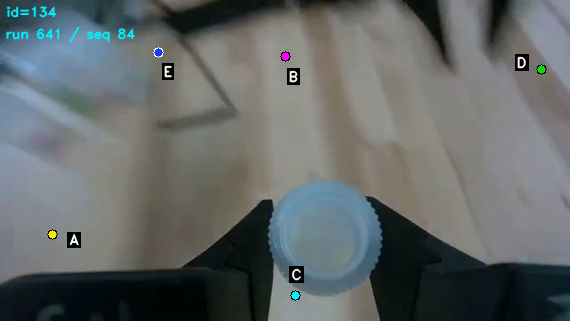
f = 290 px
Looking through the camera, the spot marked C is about 28.0 centimetres away.
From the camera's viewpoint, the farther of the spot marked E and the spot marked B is the spot marked E.
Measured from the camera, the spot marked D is 32.4 centimetres away.
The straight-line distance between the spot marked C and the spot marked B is 33.9 centimetres.
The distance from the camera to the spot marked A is 40.2 centimetres.
